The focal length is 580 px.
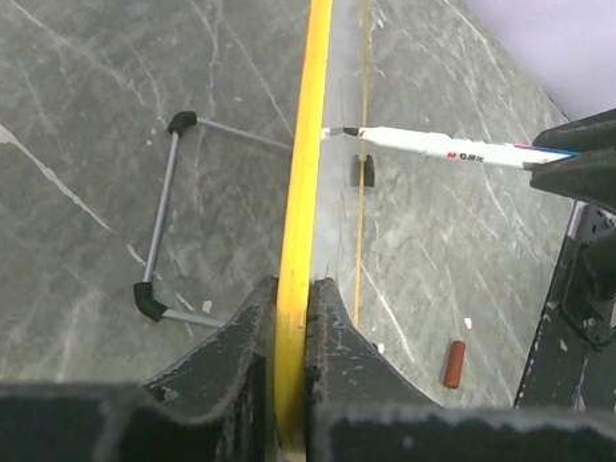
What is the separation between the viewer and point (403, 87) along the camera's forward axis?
59.6cm

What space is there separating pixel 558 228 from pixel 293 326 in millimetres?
617

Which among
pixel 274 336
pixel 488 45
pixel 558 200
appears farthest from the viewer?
pixel 488 45

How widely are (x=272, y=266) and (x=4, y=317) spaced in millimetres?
173

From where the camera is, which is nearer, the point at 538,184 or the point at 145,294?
the point at 538,184

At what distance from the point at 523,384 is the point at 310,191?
0.447 metres

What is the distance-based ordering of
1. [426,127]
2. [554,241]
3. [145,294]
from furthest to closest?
[554,241] → [426,127] → [145,294]

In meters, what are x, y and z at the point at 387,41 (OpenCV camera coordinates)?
(0.087, -0.204, 0.614)

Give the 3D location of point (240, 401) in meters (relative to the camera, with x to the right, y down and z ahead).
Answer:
(-0.008, 0.021, 0.072)

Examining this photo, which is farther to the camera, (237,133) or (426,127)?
(426,127)

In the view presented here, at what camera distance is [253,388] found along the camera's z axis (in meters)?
0.078

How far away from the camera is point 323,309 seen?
114 mm

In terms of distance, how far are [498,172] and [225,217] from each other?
1.153 ft

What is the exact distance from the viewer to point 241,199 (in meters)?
0.423

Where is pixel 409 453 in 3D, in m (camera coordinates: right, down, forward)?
(0.005, 0.012, 0.031)

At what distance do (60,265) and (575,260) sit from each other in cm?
52.4

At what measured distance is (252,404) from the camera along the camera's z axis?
0.071m

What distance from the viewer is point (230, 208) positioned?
41.5 cm

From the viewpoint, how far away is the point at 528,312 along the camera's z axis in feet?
1.830

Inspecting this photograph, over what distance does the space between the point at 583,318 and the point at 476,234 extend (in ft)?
0.485

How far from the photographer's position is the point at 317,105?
0.473 feet

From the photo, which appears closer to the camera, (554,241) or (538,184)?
(538,184)

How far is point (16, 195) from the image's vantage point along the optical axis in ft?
1.105
